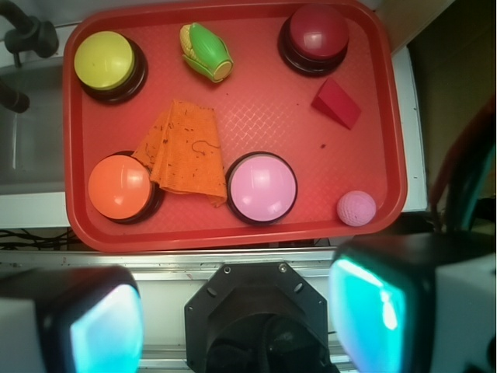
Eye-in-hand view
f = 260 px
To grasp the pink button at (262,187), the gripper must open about 7.3 centimeters.
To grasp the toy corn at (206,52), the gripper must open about 4.2 centimeters.
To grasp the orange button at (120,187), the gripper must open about 6.8 centimeters.
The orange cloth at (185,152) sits 27.9 centimeters from the camera.
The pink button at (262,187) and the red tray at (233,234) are 6.4 centimeters apart.
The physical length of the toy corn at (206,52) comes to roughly 7.1 centimeters.
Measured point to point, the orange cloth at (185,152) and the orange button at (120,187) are 7.7 centimeters apart.
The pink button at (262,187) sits 26.8 centimeters from the camera.
